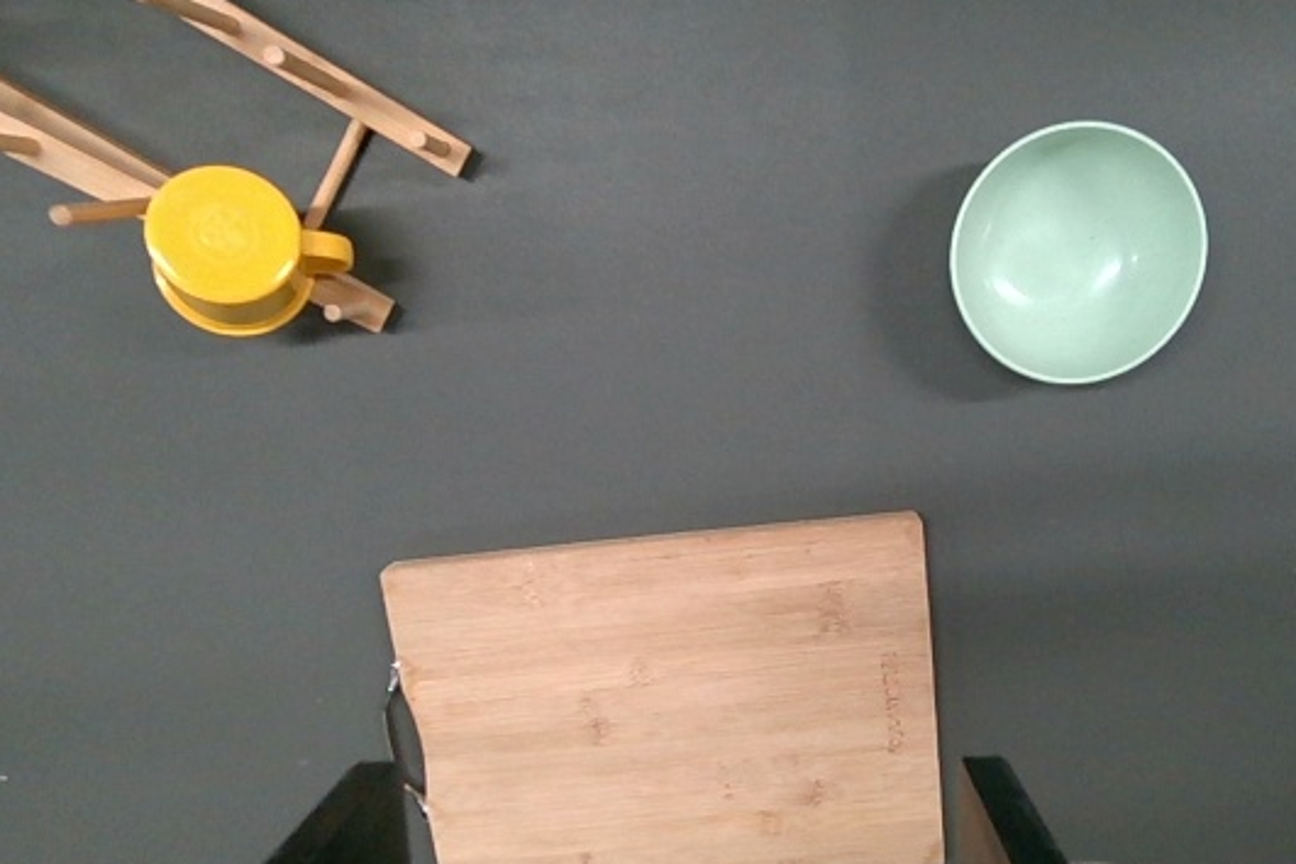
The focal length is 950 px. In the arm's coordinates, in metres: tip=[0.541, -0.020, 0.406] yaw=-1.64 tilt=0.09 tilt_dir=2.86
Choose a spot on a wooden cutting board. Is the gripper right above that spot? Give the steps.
Wooden cutting board: pixel (691, 709)
Going straight down, the gripper lands at: (741, 442)
Gap right in the picture ~ -0.034 m
Gap up in the picture ~ -0.167 m
Picture right, in the arm's axes = (cos(yaw), sin(yaw)) = (cos(-1.64), sin(-1.64)) = (-0.069, -0.998)
Picture up, in the arm's axes = (-sin(yaw), cos(yaw)) = (0.998, -0.069)
Move = gap right * picture right + gap up * picture up = -0.034 * (-0.069, -0.998) + (-0.167) * (0.998, -0.069) = (-0.164, 0.045) m
Goal = tip + move = (0.541, -0.020) + (-0.164, 0.045) = (0.377, 0.025) m
Distance to move = sqrt((-0.164)**2 + 0.045**2) = 0.170 m
Lined up (within 0.02 m)? 0.170 >= 0.02, so no
